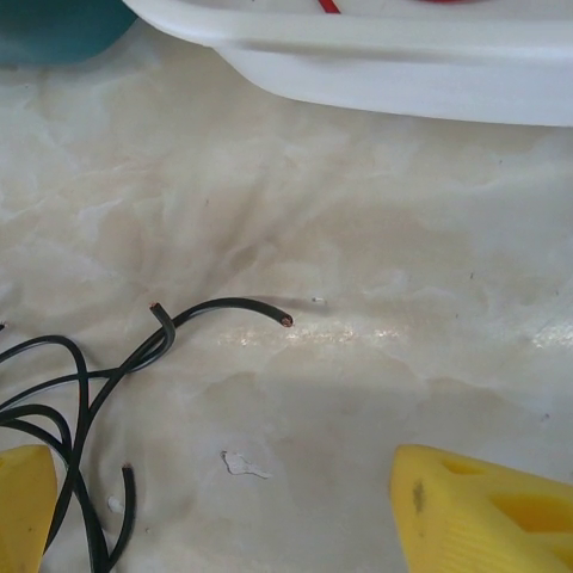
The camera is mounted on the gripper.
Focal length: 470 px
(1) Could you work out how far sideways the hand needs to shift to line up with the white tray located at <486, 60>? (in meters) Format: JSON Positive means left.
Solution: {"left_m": -0.041}
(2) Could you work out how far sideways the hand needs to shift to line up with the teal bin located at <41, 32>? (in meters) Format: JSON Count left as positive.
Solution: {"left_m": 0.057}
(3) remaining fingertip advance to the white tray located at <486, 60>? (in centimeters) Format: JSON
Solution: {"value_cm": 1.2}
